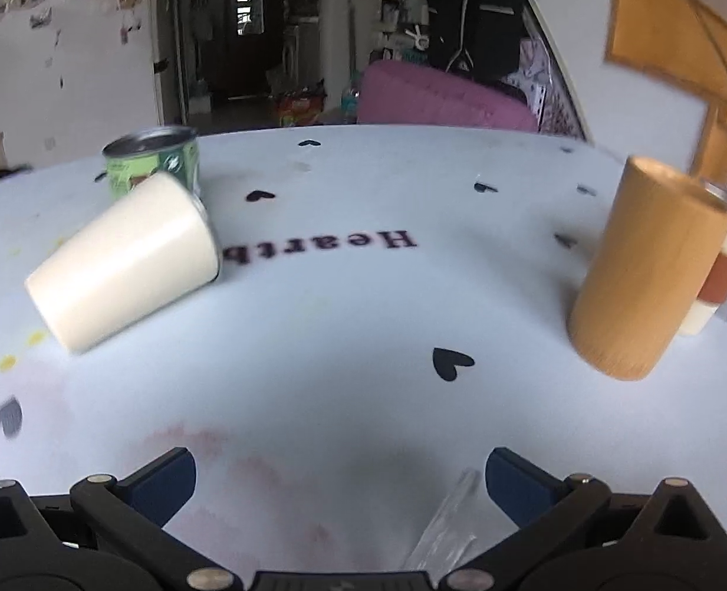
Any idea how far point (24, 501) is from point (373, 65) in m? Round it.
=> 1.5 m
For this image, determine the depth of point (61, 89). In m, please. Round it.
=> 2.0 m
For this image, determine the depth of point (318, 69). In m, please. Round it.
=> 2.8 m
